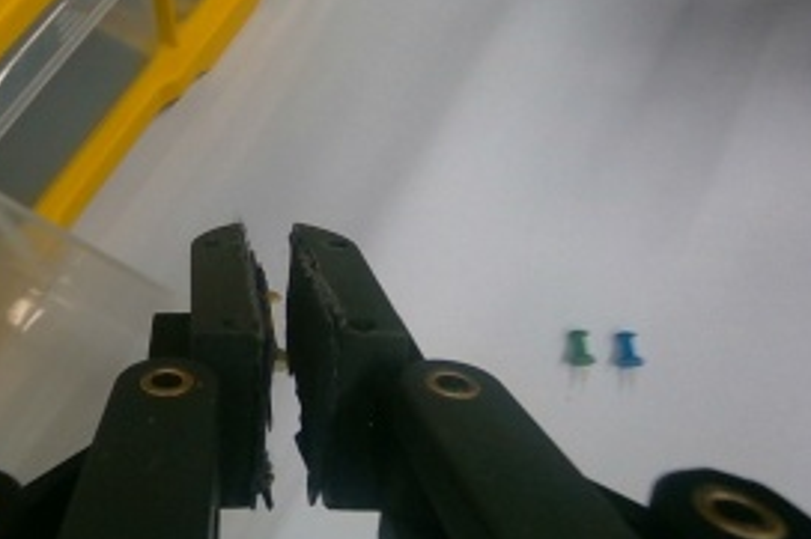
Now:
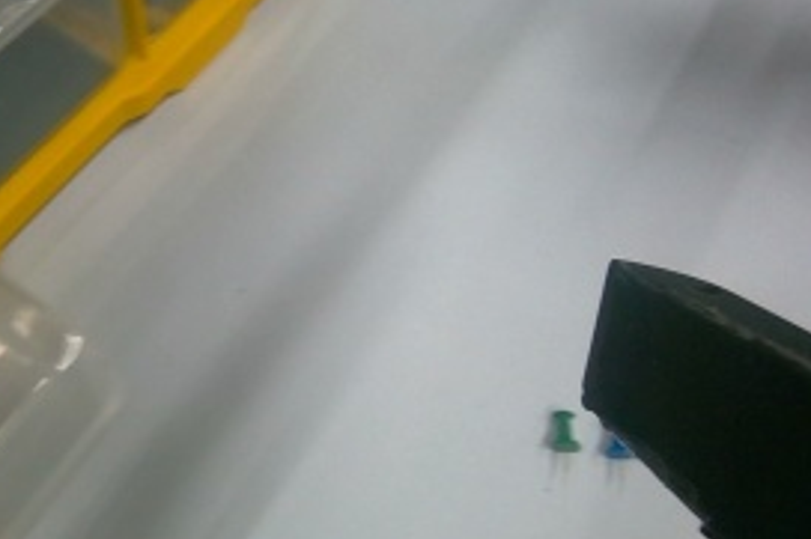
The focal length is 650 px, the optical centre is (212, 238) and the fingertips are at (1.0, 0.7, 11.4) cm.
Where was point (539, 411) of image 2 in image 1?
[557, 332]
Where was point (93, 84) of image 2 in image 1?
[132, 74]
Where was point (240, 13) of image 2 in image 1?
out of view
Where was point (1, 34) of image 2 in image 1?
[69, 45]
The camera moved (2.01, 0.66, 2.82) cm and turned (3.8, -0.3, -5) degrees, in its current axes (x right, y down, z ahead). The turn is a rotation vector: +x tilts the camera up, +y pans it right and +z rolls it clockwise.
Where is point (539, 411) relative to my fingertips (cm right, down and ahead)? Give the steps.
Same point in image 1: (557, 332)
Lens distortion: small
Without the rotation = (557, 332) rotated by (-3.8, 0.3, 5) degrees = (554, 407)
Shift in x = 554 − 539 = 15 px
Pixels from centre = 554 − 212 = 342 px
Depth = (focal length × move right − pixels from centre × move ahead) / shift = (650 × 2.01 − 342 × 2.82) / 15 = (1306.5 − 964.44) / 15 = 342.06 / 15 = 22.8 cm
Right of the camera ≈ 11.6 cm
Down from the camera ≈ 6.1 cm
From the fingertips = (right, down, depth) − fingertips = (11.6, 6.1, 22.8) − (1.0, 0.7, 11.4) = (10.6, 5.4, 11.4) cm
Between the fingers? no
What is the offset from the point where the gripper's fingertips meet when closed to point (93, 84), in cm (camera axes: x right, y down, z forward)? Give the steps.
Same point in image 1: (132, 74)
Lens distortion: small
Without the rotation = (132, 74) rotated by (-3.8, 0.3, 5) degrees = (149, 113)
Shift in x = 149 − 93 = 56 px
Pixels from centre = 149 − 212 = -63 px
Depth = (focal length × move right − pixels from centre × move ahead) / shift = (650 × 2.01 − (-63) × 2.82) / 56 = (1306.5 − (-177.66)) / 56 = 1484.16 / 56 = 26.5 cm
Right of the camera = (x − centre x) × depth / focal length = (93 − 212) × 26.5 / 650 = -4.9 cm
Down from the camera = (y − centre y) × depth / focal length = (84 − 238) × 26.5 / 650 = -6.3 cm
From the fingertips = (right, down, depth) − fingertips = (-4.9, -6.3, 26.5) − (1.0, 0.7, 11.4) = (-5.9, -7.0, 15.1) cm
Between the fingers? no
